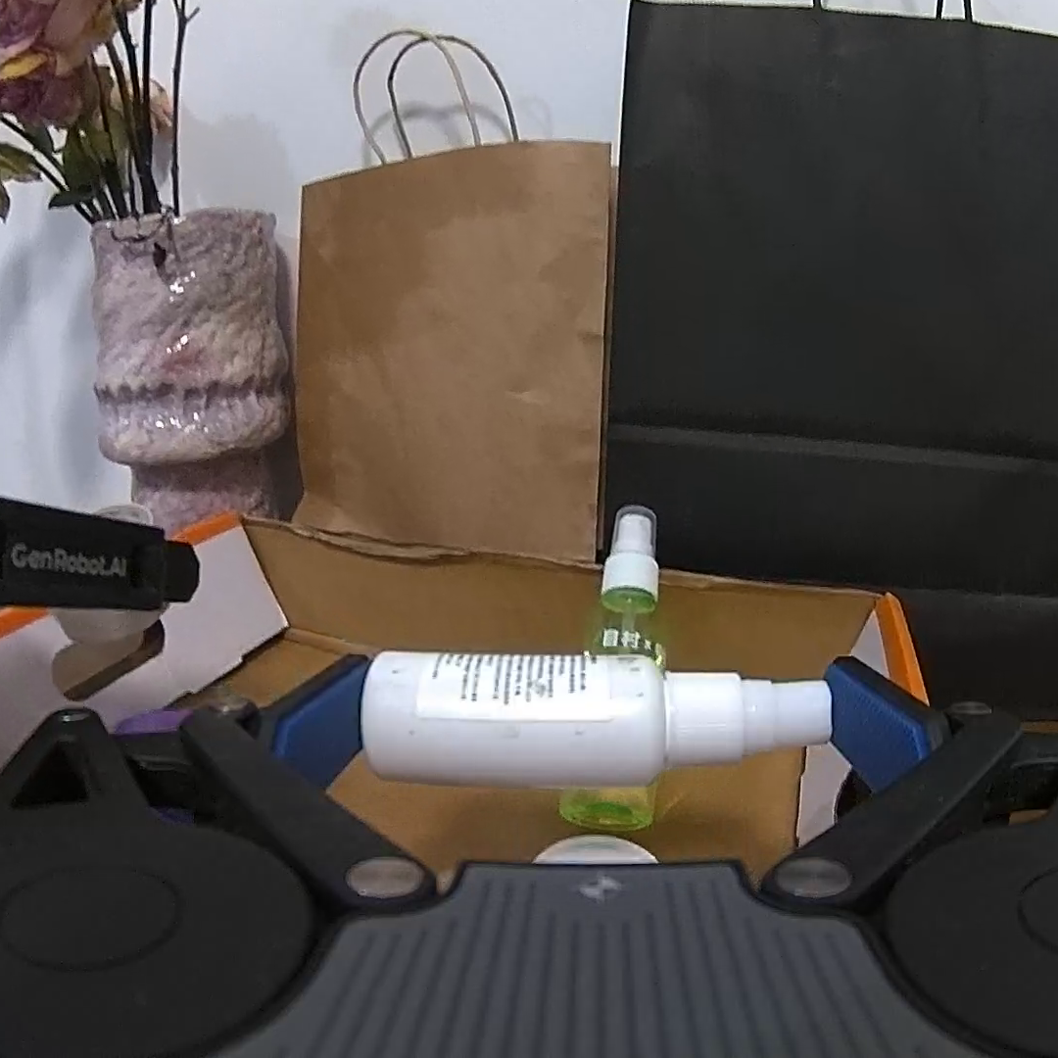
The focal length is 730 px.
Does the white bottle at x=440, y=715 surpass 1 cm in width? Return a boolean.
True
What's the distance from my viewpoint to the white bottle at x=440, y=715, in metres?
It's 0.121 m away.
